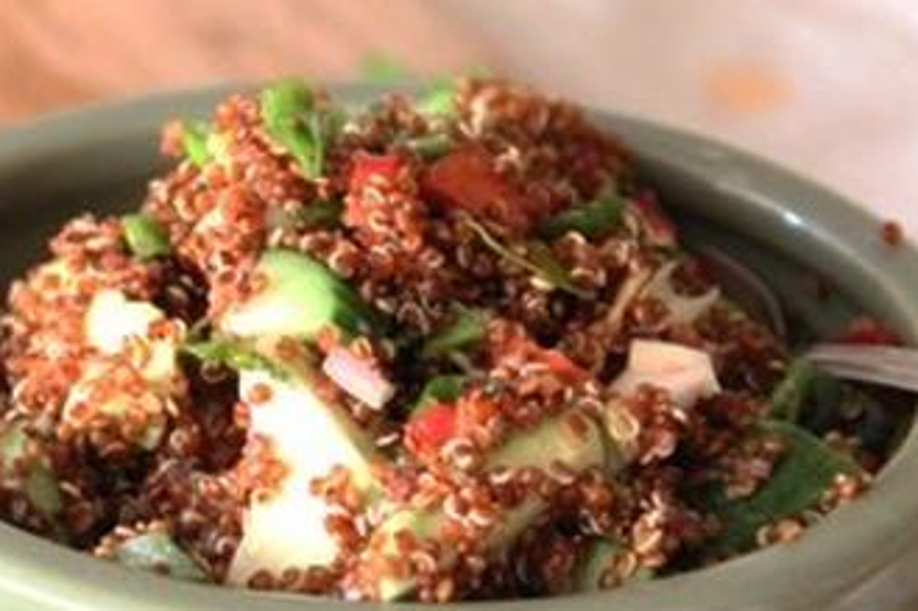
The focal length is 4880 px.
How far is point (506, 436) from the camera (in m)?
0.503
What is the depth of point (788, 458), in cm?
52.3
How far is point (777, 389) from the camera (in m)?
0.543
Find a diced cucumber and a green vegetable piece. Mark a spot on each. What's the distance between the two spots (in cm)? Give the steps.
Diced cucumber: at (305, 464), depth ≈ 50.9 cm
Green vegetable piece: at (782, 486), depth ≈ 52.0 cm
Difference across the image ≈ 5.1 cm
Depth difference = 52.0 - 50.9 = 1.1 cm
Straight-line distance = √(difference across the image² + depth difference²) = √(5.1² + 1.1²) = 5.2 cm
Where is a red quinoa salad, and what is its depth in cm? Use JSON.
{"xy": [386, 364], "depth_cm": 51.8}
